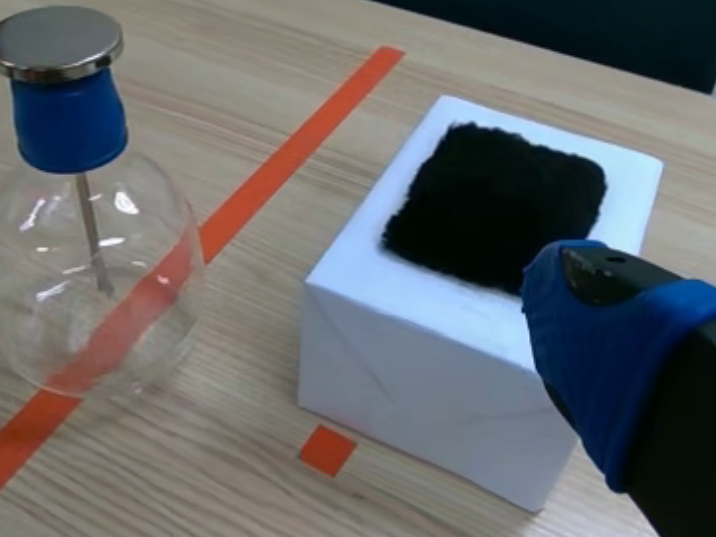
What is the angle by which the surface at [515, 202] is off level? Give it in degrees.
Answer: 3 deg.
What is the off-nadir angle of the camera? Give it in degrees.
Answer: 45 deg.
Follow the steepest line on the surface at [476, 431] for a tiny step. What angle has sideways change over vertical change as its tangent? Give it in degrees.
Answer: 1 deg.
